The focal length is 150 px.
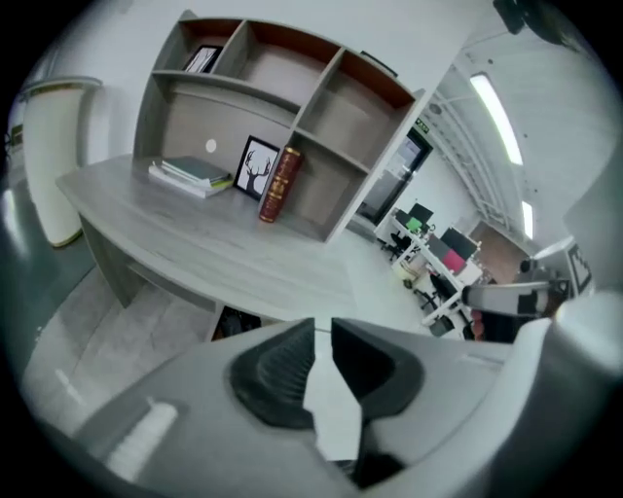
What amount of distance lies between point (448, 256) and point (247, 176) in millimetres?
2573

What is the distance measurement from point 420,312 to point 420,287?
76.4 cm

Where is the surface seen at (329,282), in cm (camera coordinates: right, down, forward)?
(3.6, 9.2, 38.0)

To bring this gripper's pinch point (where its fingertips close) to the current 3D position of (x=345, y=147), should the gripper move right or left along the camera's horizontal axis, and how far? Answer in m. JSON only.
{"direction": "right", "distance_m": 0.098}

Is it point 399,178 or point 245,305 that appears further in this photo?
point 399,178

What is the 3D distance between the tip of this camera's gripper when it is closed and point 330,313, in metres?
0.21

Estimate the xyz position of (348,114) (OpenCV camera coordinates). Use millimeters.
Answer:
(115, -466, 399)

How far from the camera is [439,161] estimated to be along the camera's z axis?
262.8cm

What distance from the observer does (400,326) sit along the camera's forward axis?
1543 mm

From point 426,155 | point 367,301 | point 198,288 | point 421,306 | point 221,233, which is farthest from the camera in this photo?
point 426,155

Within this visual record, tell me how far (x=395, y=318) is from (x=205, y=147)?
7.472 ft

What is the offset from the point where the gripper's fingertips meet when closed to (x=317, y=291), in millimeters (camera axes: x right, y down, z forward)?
(-3, 48, 224)

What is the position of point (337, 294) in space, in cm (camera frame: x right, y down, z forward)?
(5.4, 11.7, 35.9)

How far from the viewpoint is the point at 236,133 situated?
42.2 cm

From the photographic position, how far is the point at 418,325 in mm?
1712

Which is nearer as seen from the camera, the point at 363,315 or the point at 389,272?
the point at 363,315

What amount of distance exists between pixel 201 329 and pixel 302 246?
1.756 feet

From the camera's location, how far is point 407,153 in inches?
104.82

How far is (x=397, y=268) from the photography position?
2684 mm

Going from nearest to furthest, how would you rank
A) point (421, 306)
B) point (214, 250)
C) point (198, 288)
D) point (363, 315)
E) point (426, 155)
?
1. point (198, 288)
2. point (214, 250)
3. point (363, 315)
4. point (421, 306)
5. point (426, 155)

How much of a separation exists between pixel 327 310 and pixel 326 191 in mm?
449

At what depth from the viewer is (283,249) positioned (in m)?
0.39

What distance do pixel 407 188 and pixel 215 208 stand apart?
3.88m

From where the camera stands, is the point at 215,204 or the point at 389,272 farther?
the point at 389,272

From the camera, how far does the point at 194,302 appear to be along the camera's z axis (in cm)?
51.5

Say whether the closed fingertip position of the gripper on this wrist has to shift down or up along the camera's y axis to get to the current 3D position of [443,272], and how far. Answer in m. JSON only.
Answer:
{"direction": "down", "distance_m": 0.309}

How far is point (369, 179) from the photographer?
41.3 centimetres
